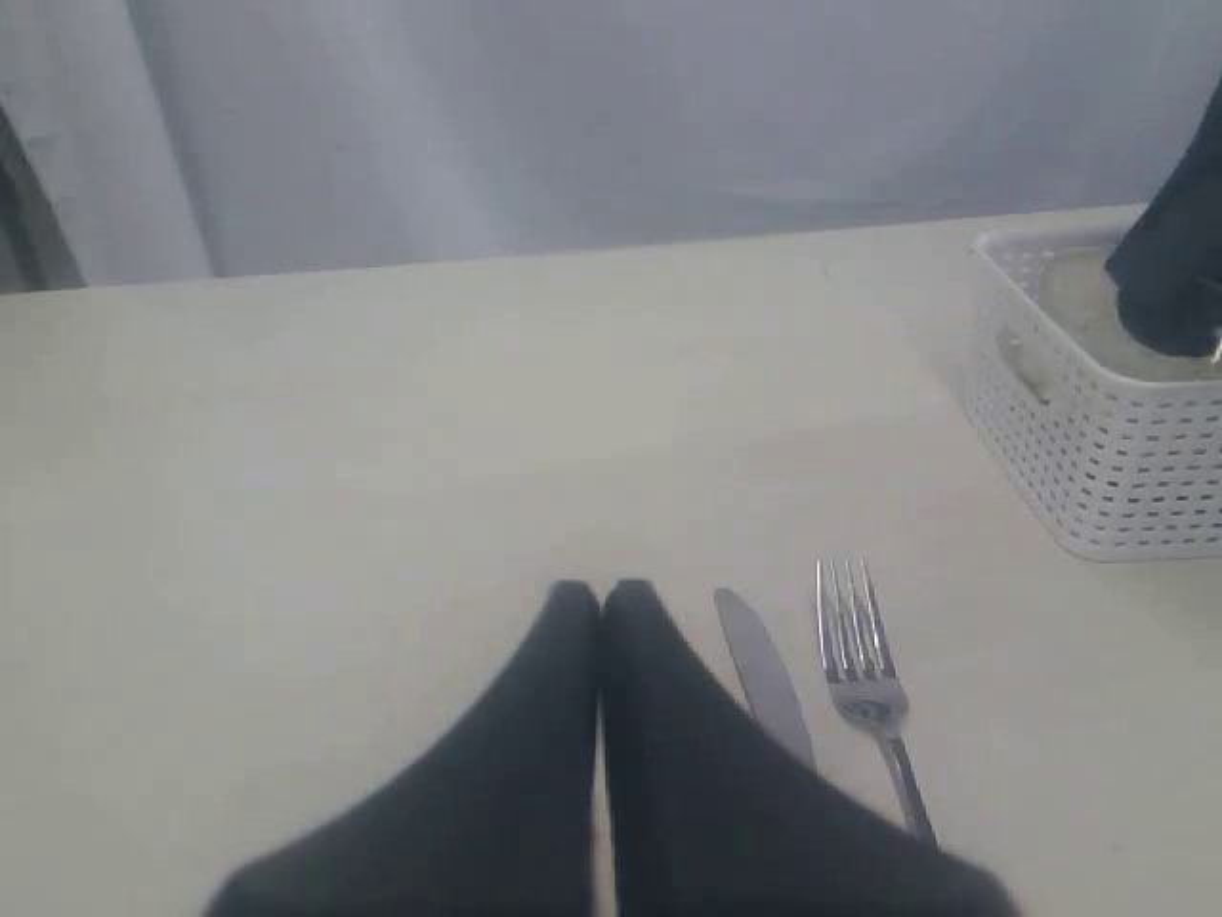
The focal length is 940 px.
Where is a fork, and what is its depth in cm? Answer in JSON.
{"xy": [858, 650], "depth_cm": 35.8}
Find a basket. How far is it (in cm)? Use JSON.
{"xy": [1098, 461], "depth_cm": 37.0}
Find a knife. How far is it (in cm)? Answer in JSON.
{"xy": [764, 679], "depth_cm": 34.7}
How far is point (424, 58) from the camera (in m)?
0.66
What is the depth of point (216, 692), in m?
0.35
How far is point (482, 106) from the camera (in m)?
0.69
